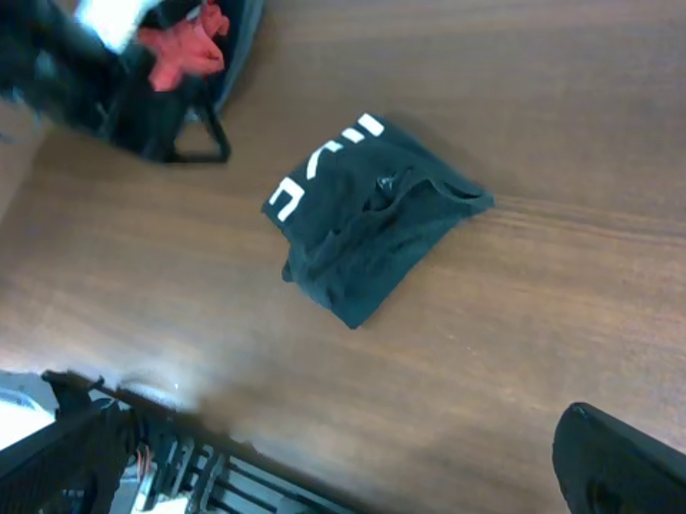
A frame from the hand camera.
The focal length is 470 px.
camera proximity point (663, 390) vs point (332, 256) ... Point (663, 390)
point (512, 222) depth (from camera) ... 50 cm
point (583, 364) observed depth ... 43 cm
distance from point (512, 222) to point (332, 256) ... 20 cm
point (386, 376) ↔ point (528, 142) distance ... 31 cm
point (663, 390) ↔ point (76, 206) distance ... 89 cm
